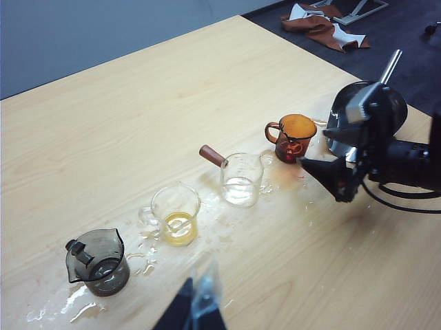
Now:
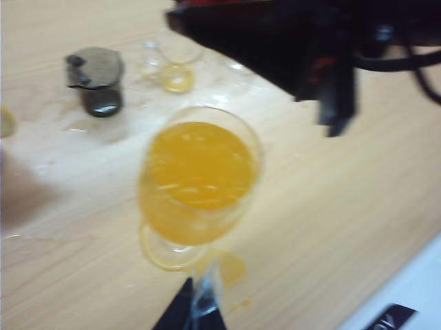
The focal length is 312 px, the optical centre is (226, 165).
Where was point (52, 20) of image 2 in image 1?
[52, 200]
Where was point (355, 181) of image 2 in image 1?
[391, 306]
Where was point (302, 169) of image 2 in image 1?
[330, 305]
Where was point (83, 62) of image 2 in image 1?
[85, 245]
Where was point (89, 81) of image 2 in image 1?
[92, 258]
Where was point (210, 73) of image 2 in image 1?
[211, 215]
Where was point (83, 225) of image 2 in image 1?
out of view
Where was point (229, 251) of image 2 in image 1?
out of view
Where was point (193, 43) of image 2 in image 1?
[189, 189]
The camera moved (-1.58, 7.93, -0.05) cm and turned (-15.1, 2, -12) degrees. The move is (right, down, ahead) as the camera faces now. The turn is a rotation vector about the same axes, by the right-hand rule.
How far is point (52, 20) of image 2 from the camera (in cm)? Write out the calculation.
In image 1: (52, 200)
Lens distortion: small
Without the rotation = (52, 200) rotated by (15.1, -2, 12) degrees = (39, 78)
Disparity in y = 78 - 20 = 58 px
Pixels from centre = 78 - 165 = -87 px
Depth = (focal length * move down - pixels from centre * move ahead) / disparity = (312 * 7.93 - (-87) * (-0.05)) / 58 = (2474.16 - 4.35) / 58 = 2469.81 / 58 = 42.6 cm
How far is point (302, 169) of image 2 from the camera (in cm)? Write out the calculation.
In image 1: (330, 305)
Lens distortion: small
Without the rotation = (330, 305) rotated by (15.1, -2, 12) degrees = (290, 230)
Disparity in y = 230 - 169 = 61 px
Pixels from centre = 230 - 165 = 65 px
Depth = (focal length * move down - pixels from centre * move ahead) / disparity = (312 * 7.93 - 65 * (-0.05)) / 61 = (2474.16 - (-3.25)) / 61 = 2477.41 / 61 = 40.6 cm
